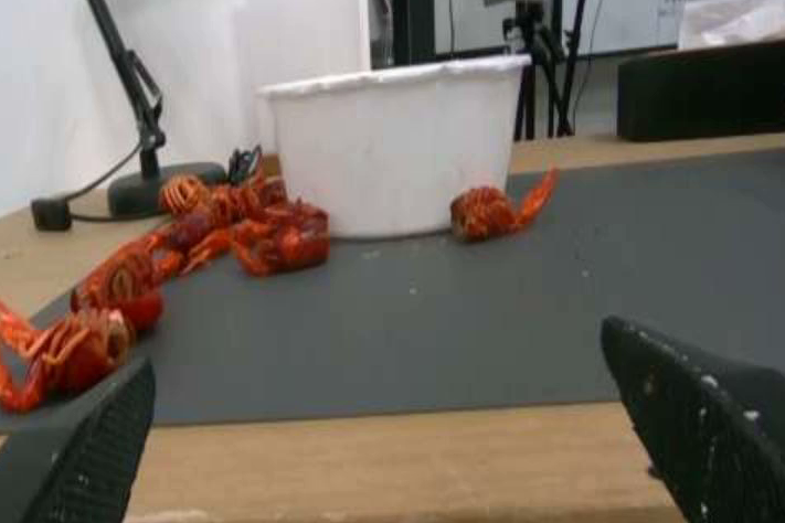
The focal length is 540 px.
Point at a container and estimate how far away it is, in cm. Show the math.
Position in the image: (380, 147)
Edge pixels: (282, 166), (511, 138)
Apparent size = sqrt((511 - 282)^2 + (166 - 138)^2) = 231 px
Physical size ≈ 17.8 cm
Distance from the camera = focal length * physical size / apparent size = 540 * 17.8 / 231 = 41.6 cm
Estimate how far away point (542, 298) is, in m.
0.288
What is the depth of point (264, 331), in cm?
29.2
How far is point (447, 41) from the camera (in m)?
2.561
